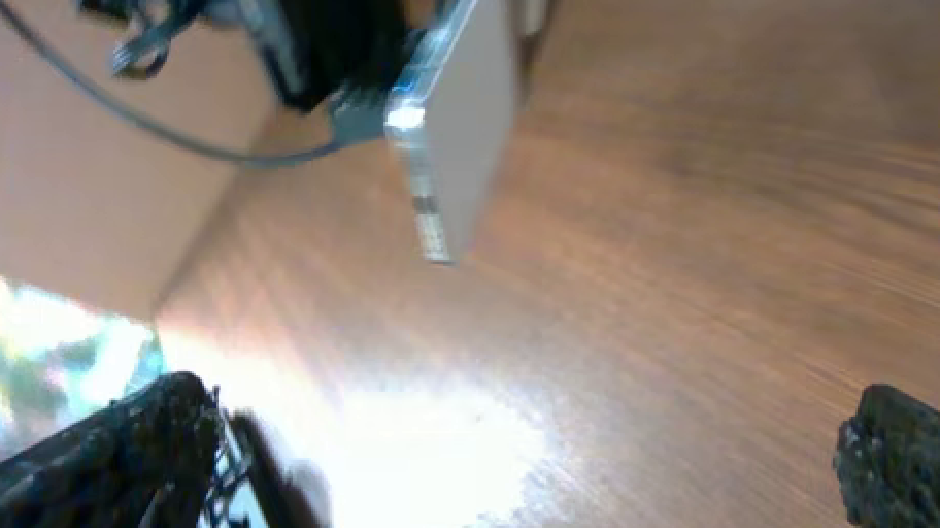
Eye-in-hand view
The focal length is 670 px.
**What lateral offset do the fingertips have to make up to be aligned with the phone?**
It comes to 2.5 centimeters to the left.

**How far does the hand have to reach forward to get level with the phone?**
The phone is 11.5 centimeters ahead.

